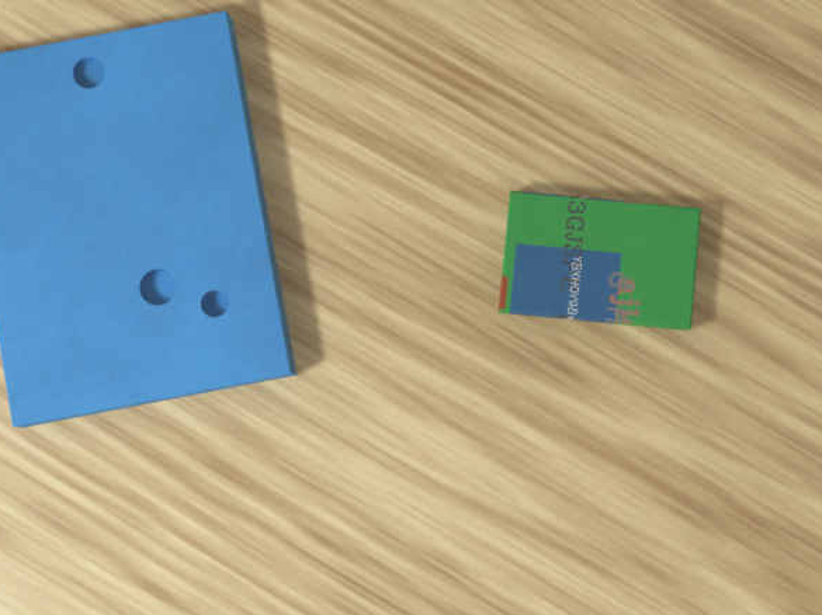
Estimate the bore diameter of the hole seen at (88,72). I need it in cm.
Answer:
Around 1.3 cm.
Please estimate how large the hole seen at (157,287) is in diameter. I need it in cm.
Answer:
Around 1.5 cm.
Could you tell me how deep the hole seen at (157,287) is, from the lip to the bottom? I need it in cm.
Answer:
Around 0.6 cm.
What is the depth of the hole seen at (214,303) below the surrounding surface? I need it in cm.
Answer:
Around 0.6 cm.
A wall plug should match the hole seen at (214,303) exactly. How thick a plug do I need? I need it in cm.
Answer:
Around 1.1 cm.
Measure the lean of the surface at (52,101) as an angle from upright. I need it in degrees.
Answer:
Around 90°.
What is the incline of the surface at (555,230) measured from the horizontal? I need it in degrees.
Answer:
Around 0°.
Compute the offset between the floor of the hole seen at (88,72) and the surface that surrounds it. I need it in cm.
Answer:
Around 0.5 cm.
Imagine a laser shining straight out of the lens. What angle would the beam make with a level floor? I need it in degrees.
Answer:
Around 82°.
